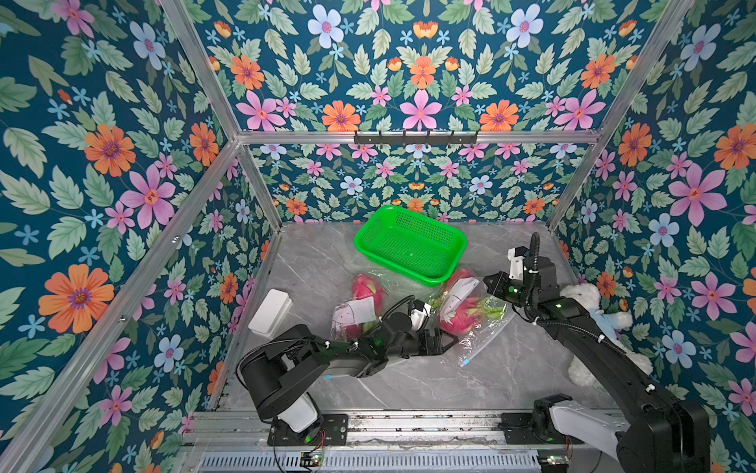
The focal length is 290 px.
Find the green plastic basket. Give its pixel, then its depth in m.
(415, 242), 1.155 m
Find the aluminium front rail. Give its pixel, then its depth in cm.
(206, 443), 73.6 cm
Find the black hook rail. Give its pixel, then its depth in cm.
(380, 139), 93.5 cm
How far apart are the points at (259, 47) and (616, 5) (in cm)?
89.8
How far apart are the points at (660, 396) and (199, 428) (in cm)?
101.2
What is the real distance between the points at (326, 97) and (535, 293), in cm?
78.1
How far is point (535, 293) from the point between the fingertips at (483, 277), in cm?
21.6
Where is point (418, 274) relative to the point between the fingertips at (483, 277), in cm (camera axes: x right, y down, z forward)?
-17.7, 0.3, 12.8
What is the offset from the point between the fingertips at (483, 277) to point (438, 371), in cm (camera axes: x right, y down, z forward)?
-12.4, 28.0, 2.6
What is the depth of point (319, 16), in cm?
70.8
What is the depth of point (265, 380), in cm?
44.7
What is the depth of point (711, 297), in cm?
64.0
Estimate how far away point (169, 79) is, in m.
0.702
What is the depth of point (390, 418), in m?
0.782
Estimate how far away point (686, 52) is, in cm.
68.7
